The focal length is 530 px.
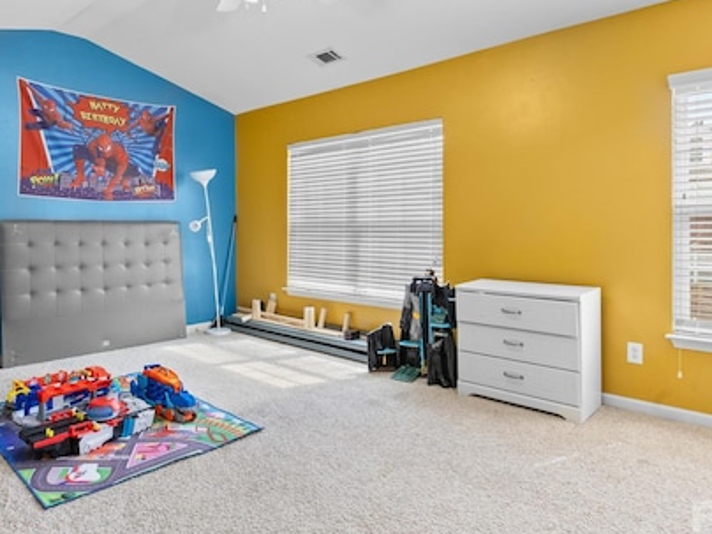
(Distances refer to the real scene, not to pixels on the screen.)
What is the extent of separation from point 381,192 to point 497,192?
1038 millimetres

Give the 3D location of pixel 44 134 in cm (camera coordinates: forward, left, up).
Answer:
(404, 256, 109)

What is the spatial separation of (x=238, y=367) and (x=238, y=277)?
1757 millimetres

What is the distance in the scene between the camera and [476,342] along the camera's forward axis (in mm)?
3433

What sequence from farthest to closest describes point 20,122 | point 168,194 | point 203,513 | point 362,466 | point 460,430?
point 168,194, point 20,122, point 460,430, point 362,466, point 203,513

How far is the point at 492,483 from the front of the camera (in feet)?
7.82

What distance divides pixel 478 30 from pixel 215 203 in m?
3.09

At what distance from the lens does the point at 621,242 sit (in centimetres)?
324

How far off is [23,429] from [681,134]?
3.78 m

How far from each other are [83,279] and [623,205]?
400 cm

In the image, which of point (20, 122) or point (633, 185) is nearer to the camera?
point (633, 185)

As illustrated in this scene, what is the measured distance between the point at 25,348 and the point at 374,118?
3.33 m

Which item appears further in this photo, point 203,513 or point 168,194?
point 168,194

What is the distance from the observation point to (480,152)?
3.78 m

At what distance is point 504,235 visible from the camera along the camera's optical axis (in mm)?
3726

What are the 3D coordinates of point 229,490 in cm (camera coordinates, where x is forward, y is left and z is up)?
(224, 54, -93)

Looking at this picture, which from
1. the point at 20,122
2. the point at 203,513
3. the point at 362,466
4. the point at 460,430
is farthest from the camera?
the point at 20,122

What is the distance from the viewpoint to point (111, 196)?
449cm

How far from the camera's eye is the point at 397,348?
4.10 m

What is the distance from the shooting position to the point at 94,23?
385 centimetres

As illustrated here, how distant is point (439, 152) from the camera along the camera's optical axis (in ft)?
13.2

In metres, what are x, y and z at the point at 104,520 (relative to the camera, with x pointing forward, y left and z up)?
(1.99, 0.96, -0.96)

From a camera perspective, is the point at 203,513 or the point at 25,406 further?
the point at 25,406
